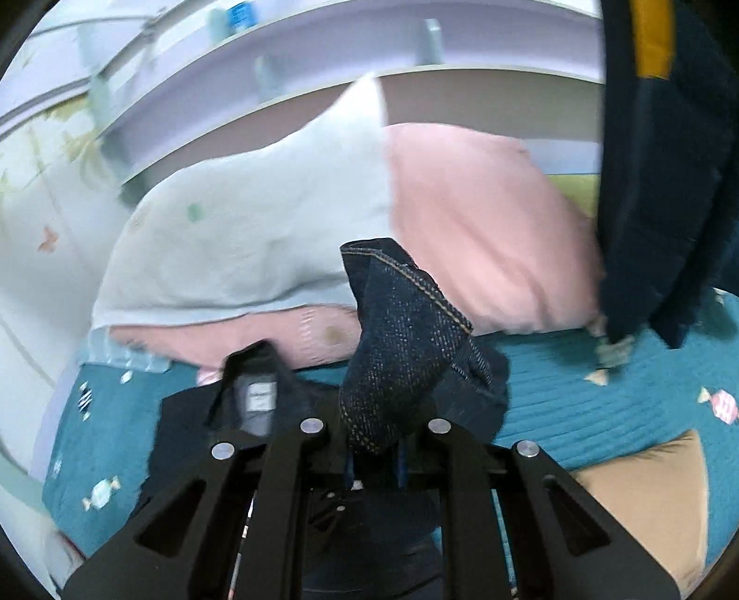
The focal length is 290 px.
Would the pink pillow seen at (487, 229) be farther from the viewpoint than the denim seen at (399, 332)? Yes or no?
yes
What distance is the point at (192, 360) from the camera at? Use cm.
~47.7 cm
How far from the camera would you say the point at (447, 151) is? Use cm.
~39.6 cm
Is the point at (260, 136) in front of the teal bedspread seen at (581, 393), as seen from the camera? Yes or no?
no
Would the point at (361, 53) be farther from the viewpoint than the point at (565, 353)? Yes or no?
yes
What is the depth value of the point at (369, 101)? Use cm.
~39.7 cm
